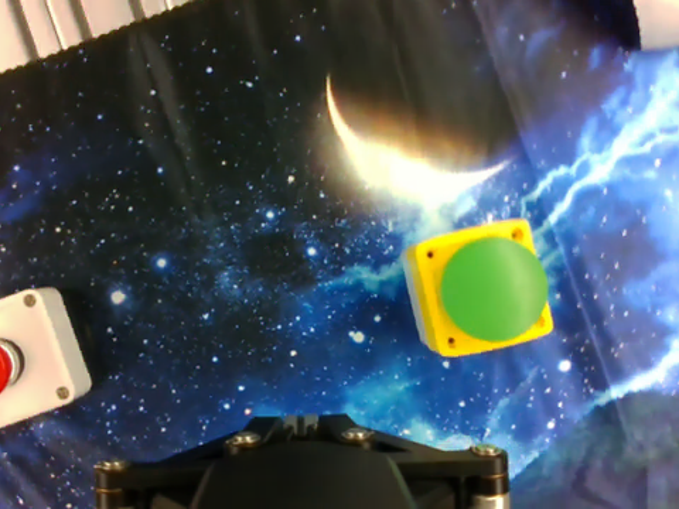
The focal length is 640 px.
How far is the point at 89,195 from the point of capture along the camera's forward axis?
439 mm

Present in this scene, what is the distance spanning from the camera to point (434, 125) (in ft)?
1.498

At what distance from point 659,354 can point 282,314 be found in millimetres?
265

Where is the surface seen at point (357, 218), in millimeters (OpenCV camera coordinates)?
(12, -25, 451)

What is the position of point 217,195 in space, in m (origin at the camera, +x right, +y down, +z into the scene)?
(-0.086, -0.041, 0.445)

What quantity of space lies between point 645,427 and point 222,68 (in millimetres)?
388

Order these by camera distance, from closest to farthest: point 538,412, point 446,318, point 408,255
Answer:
point 446,318 → point 408,255 → point 538,412

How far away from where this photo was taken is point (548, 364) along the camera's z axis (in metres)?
0.455

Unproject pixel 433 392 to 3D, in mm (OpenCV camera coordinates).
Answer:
(65, 96, 448)

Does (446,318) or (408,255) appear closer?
(446,318)

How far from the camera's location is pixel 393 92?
0.456 meters

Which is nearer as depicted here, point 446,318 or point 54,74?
point 446,318

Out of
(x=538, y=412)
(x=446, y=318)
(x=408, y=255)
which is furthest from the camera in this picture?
(x=538, y=412)

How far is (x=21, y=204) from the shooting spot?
43.6cm

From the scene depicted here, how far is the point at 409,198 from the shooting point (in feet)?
1.488

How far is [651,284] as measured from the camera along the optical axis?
462 millimetres

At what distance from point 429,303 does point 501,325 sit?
0.043 metres

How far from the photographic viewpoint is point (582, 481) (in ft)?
1.483

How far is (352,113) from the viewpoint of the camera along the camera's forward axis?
0.453 metres

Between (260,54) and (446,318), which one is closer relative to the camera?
(446,318)

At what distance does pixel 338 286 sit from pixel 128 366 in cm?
15.7

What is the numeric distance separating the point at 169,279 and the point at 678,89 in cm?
38.3

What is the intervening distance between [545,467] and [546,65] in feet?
0.922
